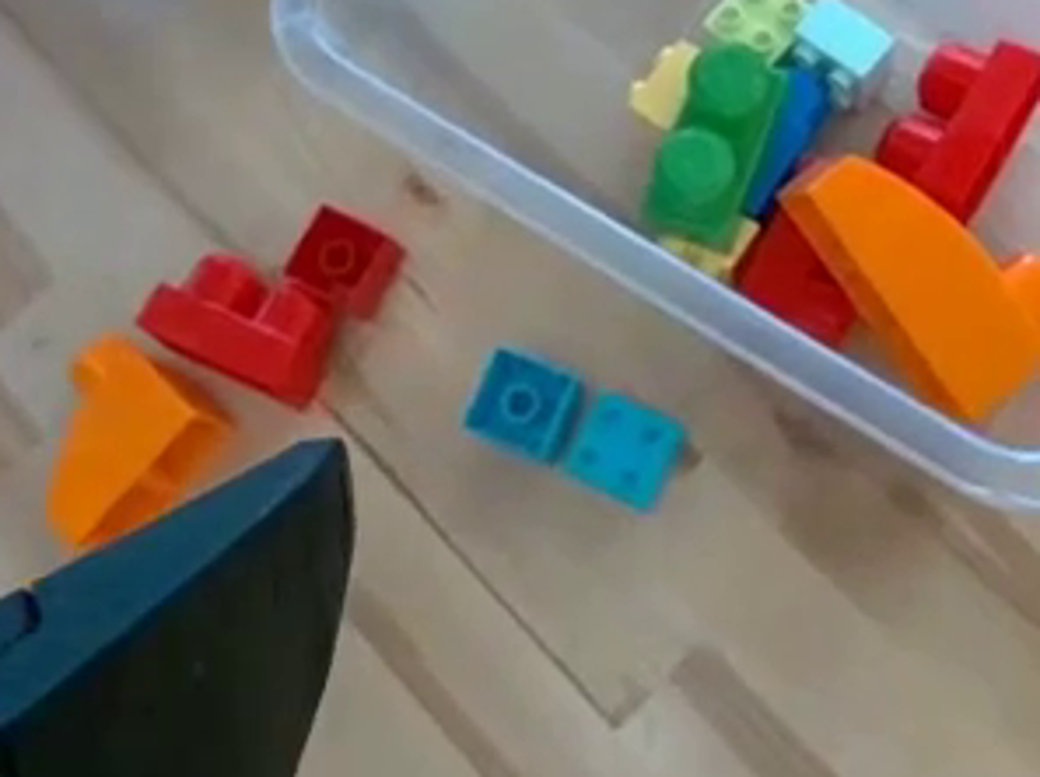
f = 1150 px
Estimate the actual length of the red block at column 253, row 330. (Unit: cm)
About 6.5 cm.

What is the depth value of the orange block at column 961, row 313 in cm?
About 36.6 cm.

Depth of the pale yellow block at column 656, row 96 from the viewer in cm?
About 41.2 cm.

